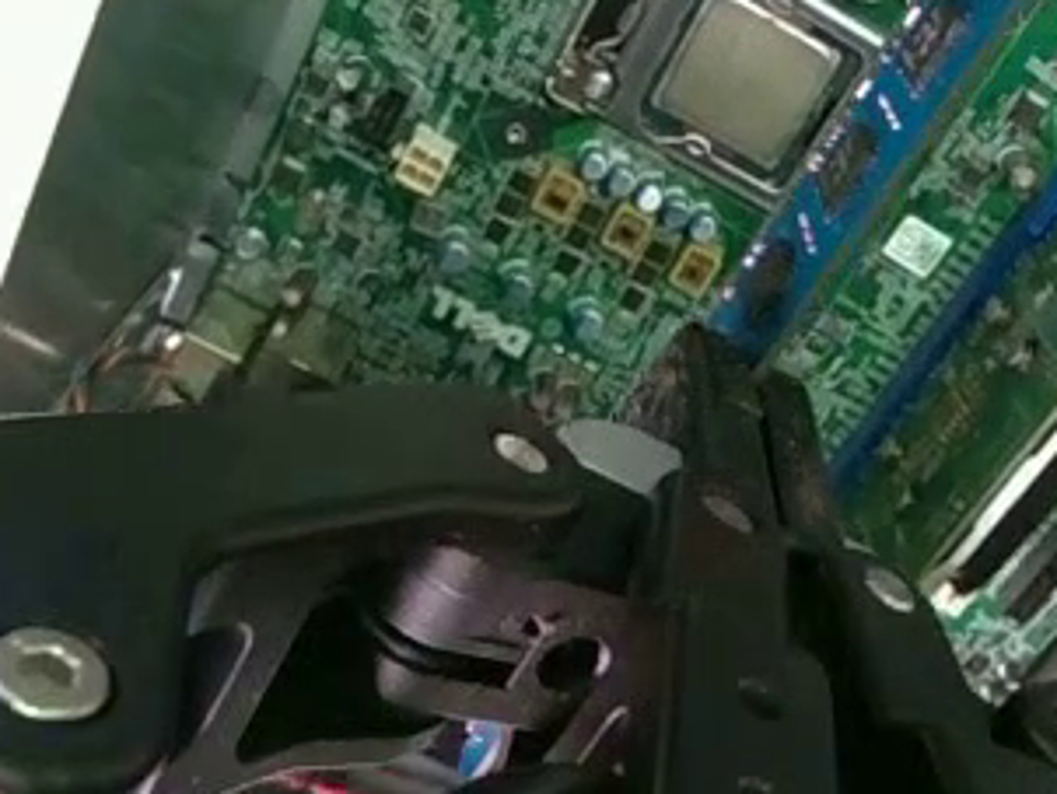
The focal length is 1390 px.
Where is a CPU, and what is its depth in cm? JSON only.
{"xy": [750, 54], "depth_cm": 30.1}
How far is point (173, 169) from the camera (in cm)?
27.7
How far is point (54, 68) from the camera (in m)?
0.173
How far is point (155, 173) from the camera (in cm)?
25.7
